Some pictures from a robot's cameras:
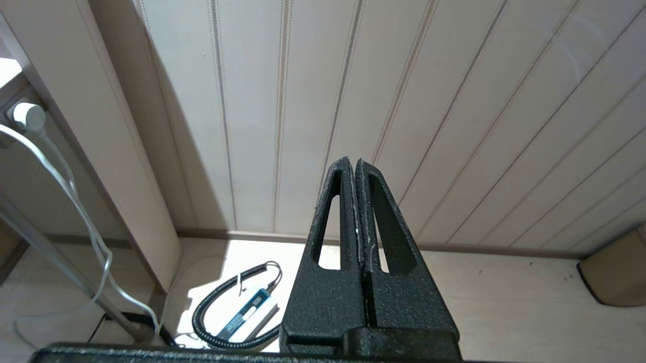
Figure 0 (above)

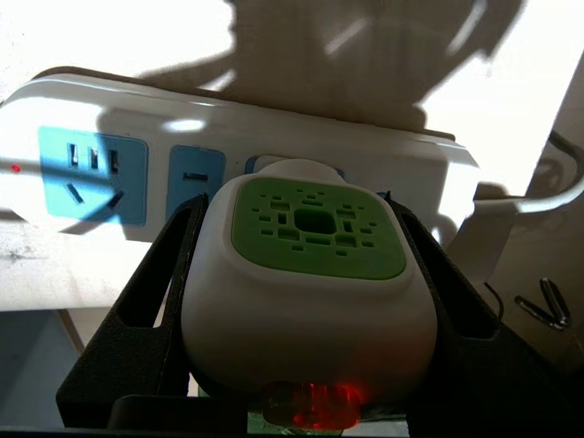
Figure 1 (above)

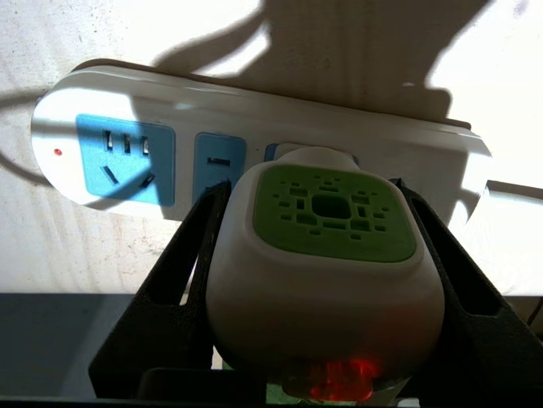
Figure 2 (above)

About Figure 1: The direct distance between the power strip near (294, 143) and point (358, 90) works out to 3.5cm.
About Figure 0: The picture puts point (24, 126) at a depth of 40.9cm.
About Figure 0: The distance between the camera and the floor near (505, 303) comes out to 93.7cm.
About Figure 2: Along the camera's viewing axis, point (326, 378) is 7.4cm out.
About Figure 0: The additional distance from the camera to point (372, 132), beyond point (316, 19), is 17.6cm.
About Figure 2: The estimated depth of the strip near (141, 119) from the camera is 12.9cm.
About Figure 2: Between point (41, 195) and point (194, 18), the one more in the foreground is point (194, 18).
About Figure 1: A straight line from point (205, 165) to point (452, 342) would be 9.3cm long.
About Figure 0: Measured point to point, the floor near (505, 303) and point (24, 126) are 112.0cm apart.
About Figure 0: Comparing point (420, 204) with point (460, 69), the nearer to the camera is point (460, 69).
